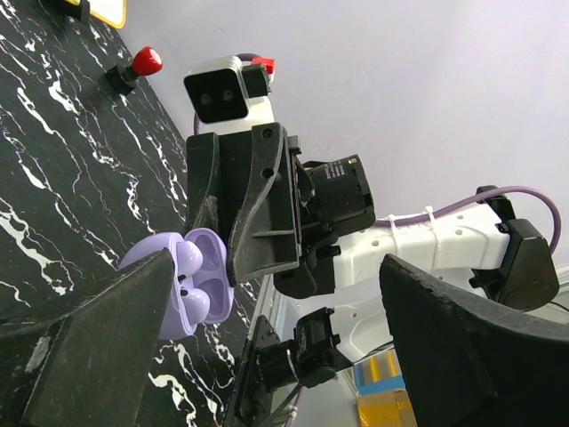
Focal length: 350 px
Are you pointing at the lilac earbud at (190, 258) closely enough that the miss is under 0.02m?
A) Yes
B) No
B
